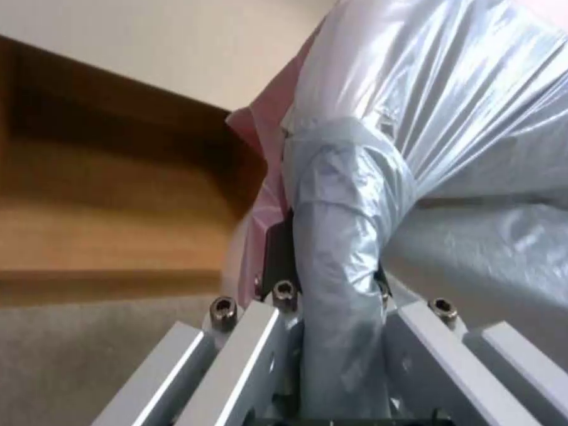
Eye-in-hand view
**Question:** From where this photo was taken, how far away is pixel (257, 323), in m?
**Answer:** Depth: 0.086 m.

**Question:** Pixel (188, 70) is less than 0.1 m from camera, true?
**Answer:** no

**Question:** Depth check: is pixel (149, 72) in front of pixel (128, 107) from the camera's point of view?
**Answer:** yes

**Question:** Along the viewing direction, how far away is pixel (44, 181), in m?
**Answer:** Estimated at 0.443 m.

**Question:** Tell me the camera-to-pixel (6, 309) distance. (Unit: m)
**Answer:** Approximately 0.388 m.

